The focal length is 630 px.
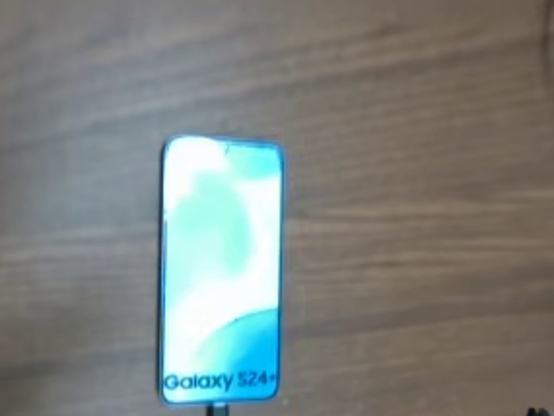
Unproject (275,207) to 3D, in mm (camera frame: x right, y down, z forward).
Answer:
(-2, 0, 392)

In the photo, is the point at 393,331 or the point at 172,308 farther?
the point at 393,331

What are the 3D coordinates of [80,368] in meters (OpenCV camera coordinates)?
(-0.114, 0.093, 0.354)

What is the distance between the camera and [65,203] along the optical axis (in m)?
0.35

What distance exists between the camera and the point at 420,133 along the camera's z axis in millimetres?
444

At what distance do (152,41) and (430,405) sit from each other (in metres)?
0.30

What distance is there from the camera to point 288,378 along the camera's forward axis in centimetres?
40.3

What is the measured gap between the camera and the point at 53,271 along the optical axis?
0.35m

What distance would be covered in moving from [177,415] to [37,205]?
150 mm

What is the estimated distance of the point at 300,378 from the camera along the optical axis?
406 millimetres

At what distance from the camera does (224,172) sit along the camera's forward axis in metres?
0.38

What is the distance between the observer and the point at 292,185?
40.7 centimetres

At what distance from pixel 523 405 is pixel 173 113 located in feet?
1.07

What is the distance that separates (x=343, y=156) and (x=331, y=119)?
0.083ft

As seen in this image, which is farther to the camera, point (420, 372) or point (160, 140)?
point (420, 372)

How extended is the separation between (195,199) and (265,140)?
0.06 metres

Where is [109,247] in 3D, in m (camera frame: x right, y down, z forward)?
(-0.098, 0.023, 0.363)

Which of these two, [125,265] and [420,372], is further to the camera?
[420,372]

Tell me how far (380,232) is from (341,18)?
0.14 meters

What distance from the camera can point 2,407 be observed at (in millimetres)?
338

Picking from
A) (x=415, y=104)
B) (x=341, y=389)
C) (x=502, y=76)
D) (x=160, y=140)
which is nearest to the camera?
(x=160, y=140)

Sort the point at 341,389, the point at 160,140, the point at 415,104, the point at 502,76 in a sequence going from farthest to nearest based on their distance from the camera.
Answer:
the point at 502,76 > the point at 415,104 > the point at 341,389 > the point at 160,140

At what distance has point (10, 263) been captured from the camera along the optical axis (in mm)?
342
